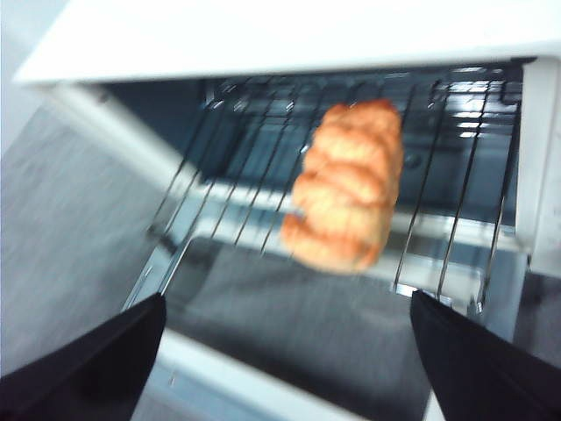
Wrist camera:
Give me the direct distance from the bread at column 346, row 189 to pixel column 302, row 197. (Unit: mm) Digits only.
26
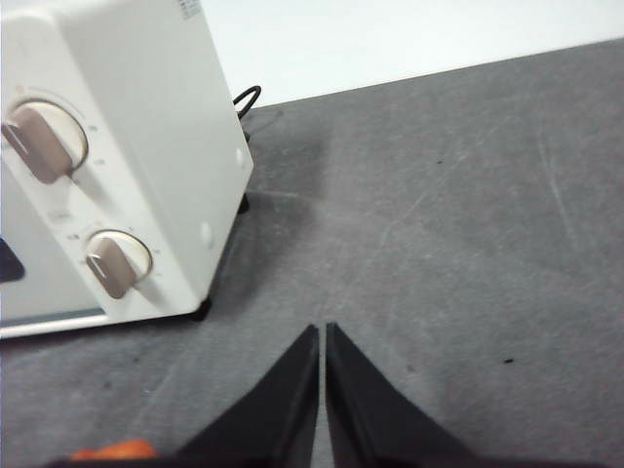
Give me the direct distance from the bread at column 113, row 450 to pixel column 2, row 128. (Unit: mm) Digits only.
169
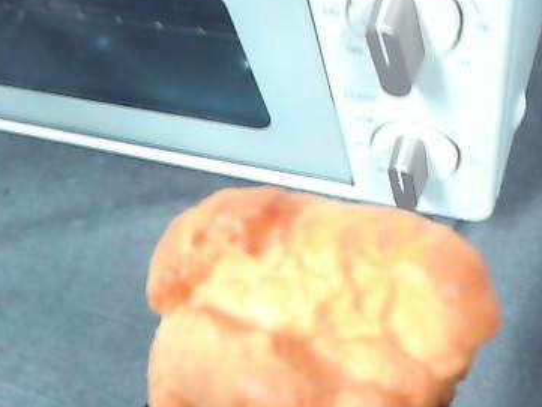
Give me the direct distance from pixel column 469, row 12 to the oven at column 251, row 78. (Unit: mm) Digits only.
105
